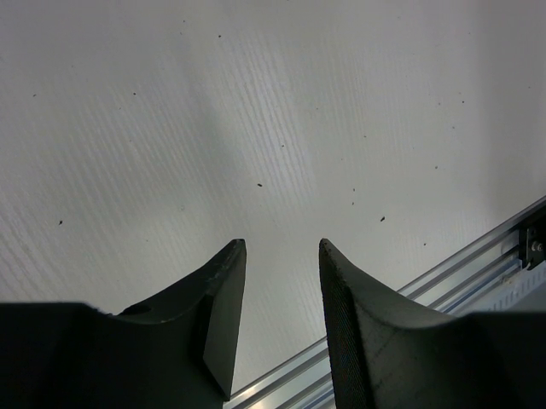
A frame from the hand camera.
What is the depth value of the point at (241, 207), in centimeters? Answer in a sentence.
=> The point at (241, 207) is at a depth of 23.0 cm.
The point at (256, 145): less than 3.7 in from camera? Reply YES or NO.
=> NO
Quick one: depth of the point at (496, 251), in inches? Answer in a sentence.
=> The point at (496, 251) appears at a camera distance of 15.0 in.
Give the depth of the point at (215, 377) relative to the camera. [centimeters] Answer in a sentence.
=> The depth of the point at (215, 377) is 8.5 cm.
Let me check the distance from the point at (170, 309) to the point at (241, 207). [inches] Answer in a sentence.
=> In the real scene, the point at (170, 309) and the point at (241, 207) are separated by 6.3 in, point to point.
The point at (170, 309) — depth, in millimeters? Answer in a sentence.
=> Along the camera's viewing axis, the point at (170, 309) is 72 mm out.
